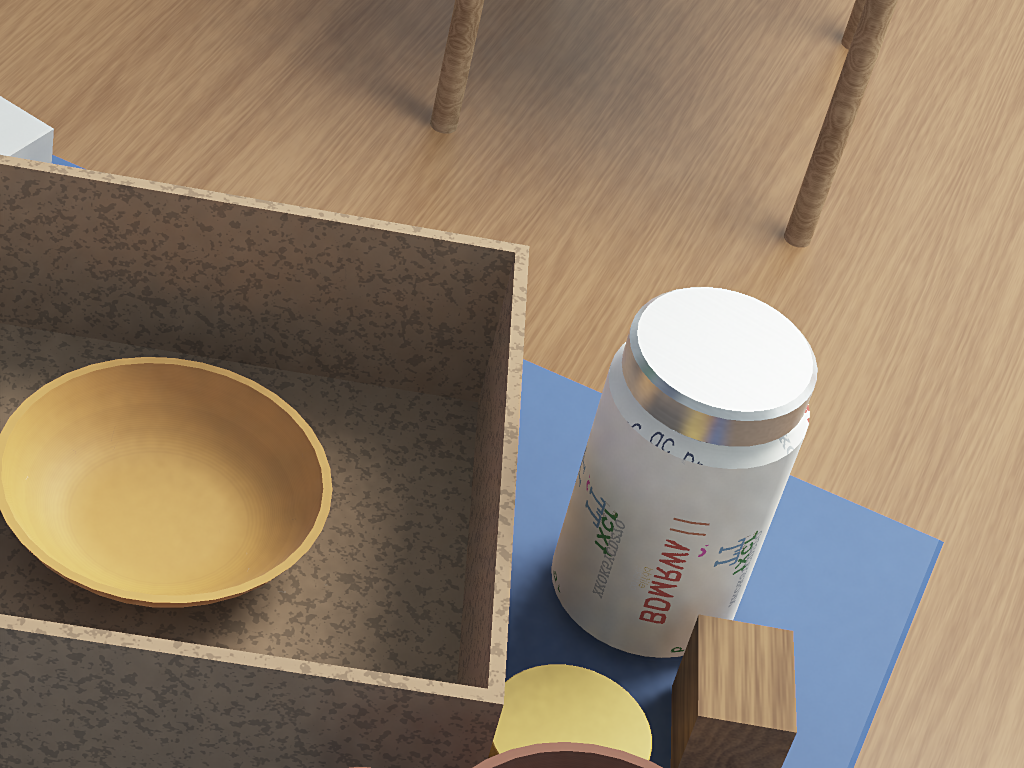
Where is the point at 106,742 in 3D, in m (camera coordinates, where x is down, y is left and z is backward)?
(0.103, 0.116, -0.657)

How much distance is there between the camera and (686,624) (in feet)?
2.437

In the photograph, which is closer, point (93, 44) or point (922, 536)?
point (922, 536)

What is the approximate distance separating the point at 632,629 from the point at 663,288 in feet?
4.932

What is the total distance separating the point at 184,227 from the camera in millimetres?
778

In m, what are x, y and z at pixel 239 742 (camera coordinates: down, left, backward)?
(0.102, 0.078, -0.654)

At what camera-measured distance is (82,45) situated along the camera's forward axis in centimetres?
233.9

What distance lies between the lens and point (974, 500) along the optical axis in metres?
2.099

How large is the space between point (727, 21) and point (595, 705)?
1981 mm

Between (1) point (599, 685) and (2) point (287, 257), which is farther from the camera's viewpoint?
(2) point (287, 257)

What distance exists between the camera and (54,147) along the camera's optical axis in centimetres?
221.5

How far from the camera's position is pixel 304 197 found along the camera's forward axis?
7.320 ft

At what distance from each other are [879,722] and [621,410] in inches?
48.94

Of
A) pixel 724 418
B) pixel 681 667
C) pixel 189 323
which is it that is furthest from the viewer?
pixel 189 323

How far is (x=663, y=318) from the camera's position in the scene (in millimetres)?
705

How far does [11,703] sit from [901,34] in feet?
7.023

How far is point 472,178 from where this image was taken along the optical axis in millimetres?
2302

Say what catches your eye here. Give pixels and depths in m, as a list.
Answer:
- bowl (162, 481): 0.766 m
- jar (683, 468): 0.693 m
